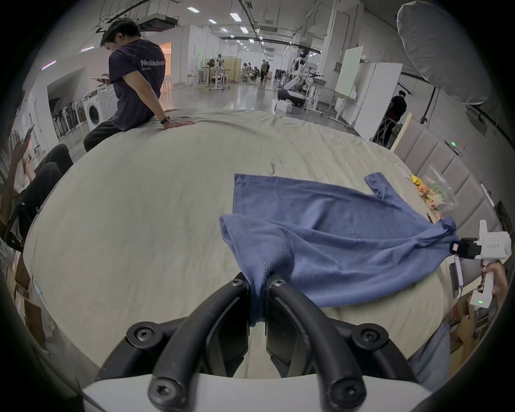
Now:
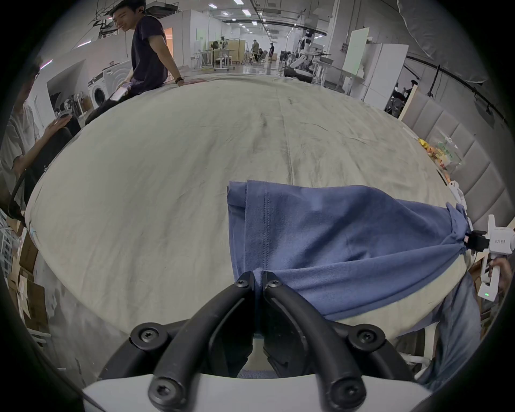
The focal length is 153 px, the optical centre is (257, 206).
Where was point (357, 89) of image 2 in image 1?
[349, 110]
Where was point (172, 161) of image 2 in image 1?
[153, 280]
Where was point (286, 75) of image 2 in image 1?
[279, 97]
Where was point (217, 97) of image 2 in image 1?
[195, 164]
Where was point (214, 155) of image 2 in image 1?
[188, 280]
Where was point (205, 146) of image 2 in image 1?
[179, 264]
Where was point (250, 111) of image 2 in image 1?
[225, 199]
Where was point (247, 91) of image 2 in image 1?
[229, 151]
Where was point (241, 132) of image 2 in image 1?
[212, 242]
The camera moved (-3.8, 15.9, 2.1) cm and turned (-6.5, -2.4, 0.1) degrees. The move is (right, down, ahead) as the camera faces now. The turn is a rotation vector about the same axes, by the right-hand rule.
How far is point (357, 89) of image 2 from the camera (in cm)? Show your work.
Match in image 1: (349, 110)
Lens distortion: too large to triangulate
Depth ≈ 244.1 cm
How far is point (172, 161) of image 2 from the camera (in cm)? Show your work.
Match in image 1: (153, 280)
Lens distortion: too large to triangulate
Depth ≈ 18.6 cm
